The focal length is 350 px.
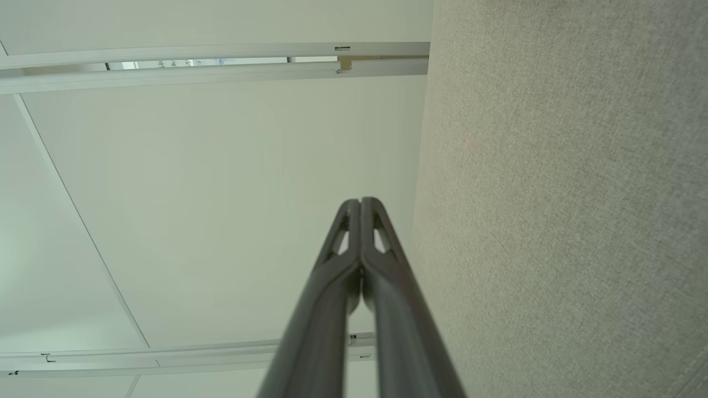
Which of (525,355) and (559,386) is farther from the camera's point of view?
(525,355)

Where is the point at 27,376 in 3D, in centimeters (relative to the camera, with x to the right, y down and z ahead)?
(-110.5, 60.3, 115.6)

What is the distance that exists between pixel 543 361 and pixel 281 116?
0.679 meters

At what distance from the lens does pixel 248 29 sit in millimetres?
688

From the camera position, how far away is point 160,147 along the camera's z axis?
0.801m

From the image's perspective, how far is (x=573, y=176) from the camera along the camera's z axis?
21.9 centimetres

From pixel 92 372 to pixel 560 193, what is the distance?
151.3cm

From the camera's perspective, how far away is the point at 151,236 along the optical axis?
0.939 metres

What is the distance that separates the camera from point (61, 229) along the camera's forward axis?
889 mm

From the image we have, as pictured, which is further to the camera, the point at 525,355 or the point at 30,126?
the point at 30,126

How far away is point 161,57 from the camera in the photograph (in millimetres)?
693

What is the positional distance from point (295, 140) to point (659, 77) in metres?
0.730

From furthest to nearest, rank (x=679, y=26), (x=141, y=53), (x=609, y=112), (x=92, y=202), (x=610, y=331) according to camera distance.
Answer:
1. (x=92, y=202)
2. (x=141, y=53)
3. (x=610, y=331)
4. (x=609, y=112)
5. (x=679, y=26)

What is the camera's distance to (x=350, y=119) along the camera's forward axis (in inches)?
31.88

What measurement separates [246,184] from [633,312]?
80.7 centimetres

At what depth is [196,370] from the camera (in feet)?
3.966

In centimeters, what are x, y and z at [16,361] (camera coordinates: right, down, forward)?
(-113.0, 54.6, 113.7)

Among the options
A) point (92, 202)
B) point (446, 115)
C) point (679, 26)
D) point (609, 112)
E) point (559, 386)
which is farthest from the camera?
point (92, 202)

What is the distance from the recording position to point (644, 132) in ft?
0.556

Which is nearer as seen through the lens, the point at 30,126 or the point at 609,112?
the point at 609,112

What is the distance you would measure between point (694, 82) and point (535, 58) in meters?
0.107

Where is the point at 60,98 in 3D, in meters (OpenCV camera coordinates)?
(-0.626, -0.214, 0.715)

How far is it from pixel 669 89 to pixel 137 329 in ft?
4.480
